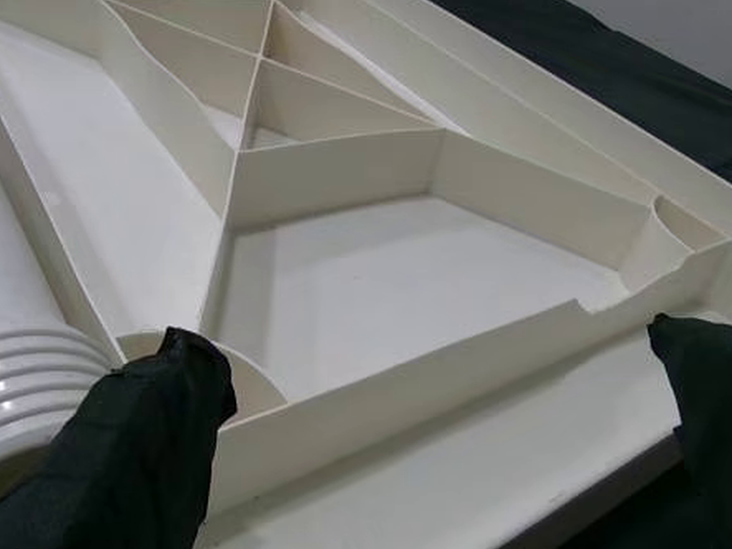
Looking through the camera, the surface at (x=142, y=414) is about 3.0 inches away.
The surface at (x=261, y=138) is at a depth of 12.5 inches.
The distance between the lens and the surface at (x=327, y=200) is 11.1 inches.
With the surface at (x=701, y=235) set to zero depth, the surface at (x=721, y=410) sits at -7.7 inches.
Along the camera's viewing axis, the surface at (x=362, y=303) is 9.5 inches out.
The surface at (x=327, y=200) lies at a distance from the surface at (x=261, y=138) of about 2.3 inches.
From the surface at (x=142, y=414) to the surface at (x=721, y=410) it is 2.8 inches.
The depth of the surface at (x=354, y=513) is 6.7 inches.
